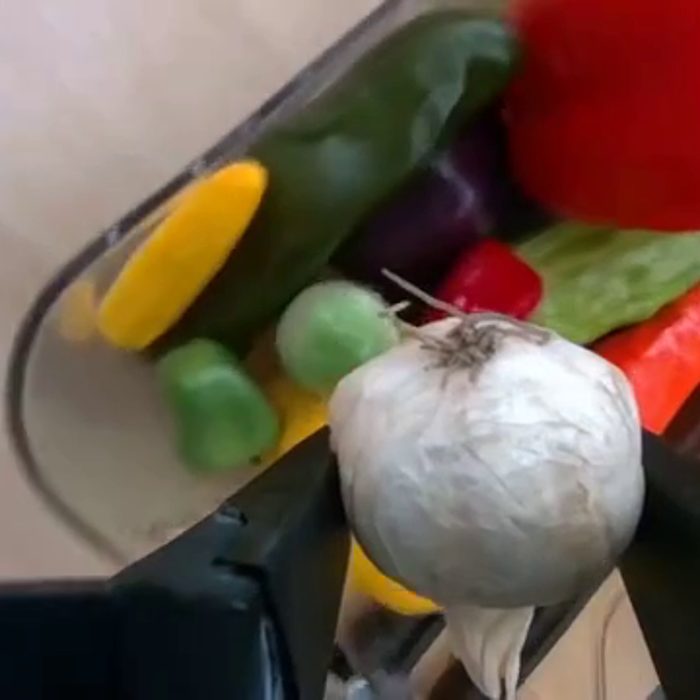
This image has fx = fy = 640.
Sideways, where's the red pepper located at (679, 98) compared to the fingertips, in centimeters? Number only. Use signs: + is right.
4.1

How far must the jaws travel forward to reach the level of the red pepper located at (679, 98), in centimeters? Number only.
3.9

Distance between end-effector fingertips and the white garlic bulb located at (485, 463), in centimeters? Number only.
3.1

